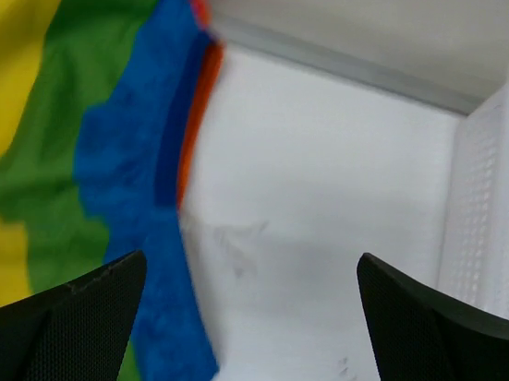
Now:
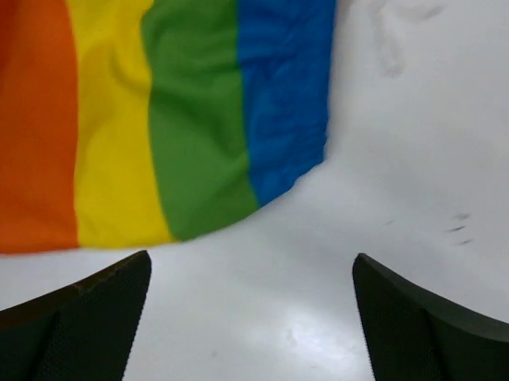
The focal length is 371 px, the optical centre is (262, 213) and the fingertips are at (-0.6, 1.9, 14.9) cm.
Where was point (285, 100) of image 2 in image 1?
[171, 348]
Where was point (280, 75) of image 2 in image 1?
[160, 328]
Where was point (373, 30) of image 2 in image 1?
[223, 251]
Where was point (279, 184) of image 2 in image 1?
out of view
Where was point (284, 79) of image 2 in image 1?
[165, 331]
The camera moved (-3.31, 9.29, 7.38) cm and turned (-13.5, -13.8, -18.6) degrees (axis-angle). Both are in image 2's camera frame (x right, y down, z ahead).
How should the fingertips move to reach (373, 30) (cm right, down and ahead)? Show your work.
Match in image 1: (223, 251)
Lens distortion: small
With the camera's turn undone = (223, 251) rotated by (13.5, 13.8, 18.6) degrees = (316, 164)
Shift in y = 164 − 30 = 134 px
Pixels from centre = 164 − 213 = -49 px
Depth = (focal length × move down − pixels from centre × move ahead) / shift = (371 × 9.29 − (-49) × 7.38) / 134 = (3446.59 − (-361.62)) / 134 = 3808.21 / 134 = 28.4 cm
Right of the camera = (x − centre x) × depth / focal length = (373 − 262) × 28.4 / 371 = 8.5 cm
Down from the camera = (y − centre y) × depth / focal length = (30 − 213) × 28.4 / 371 = -14.0 cm
Offset = (right, down, depth) − fingertips = (8.5, -14.0, 28.4) − (-0.6, 1.9, 14.9) = (9.1, -15.9, 13.5) cm
Between the fingers? no
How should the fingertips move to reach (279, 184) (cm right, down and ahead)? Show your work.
Match in image 1: out of view, so can't triangulate
Depth ≈ 29.3 cm
Right of the camera = (x − centre x) × depth / focal length = (279 − 262) × 29.3 / 371 = 1.3 cm
Down from the camera = (y − centre y) × depth / focal length = (184 − 213) × 29.3 / 371 = -2.3 cm
Offset = (right, down, depth) − fingertips = (1.3, -2.3, 29.3) − (-0.6, 1.9, 14.9) = (1.9, -4.2, 14.4) cm
Between the fingers? no
